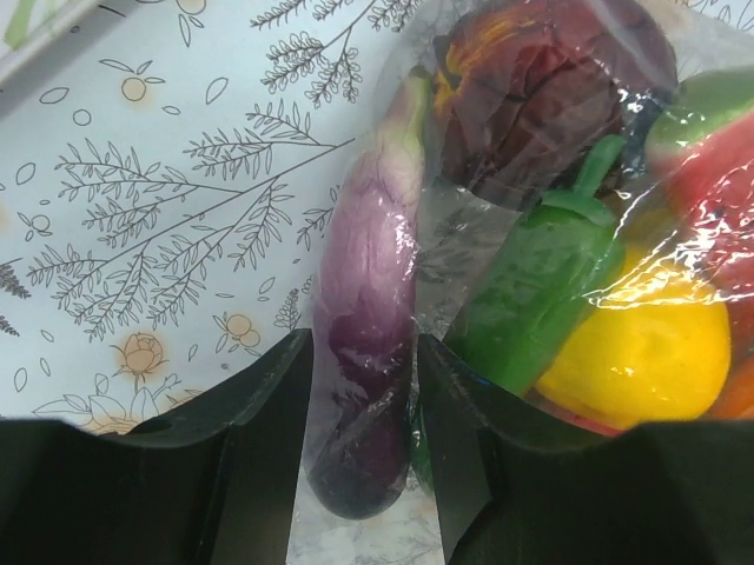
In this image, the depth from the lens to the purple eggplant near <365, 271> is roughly 13.3 cm.
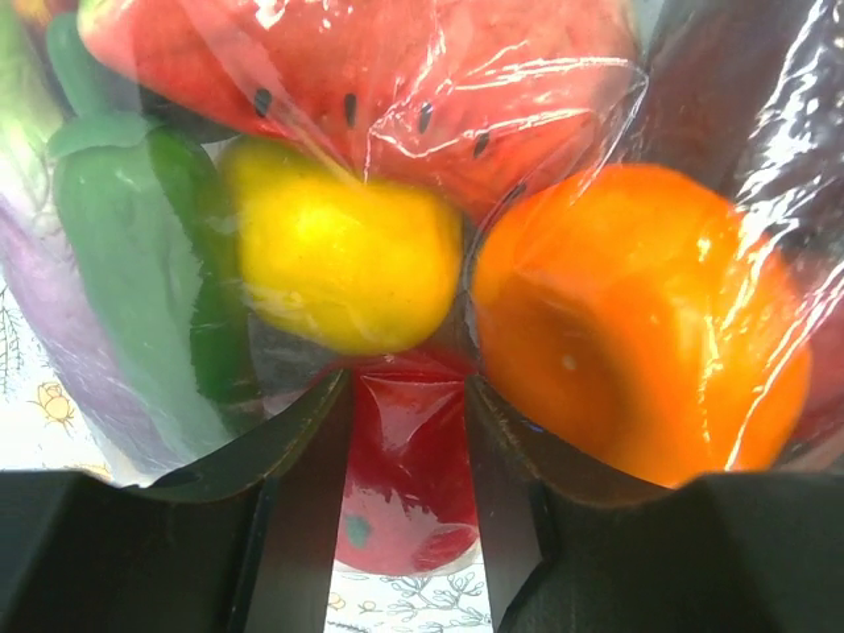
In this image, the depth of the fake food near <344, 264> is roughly 12.1 cm.
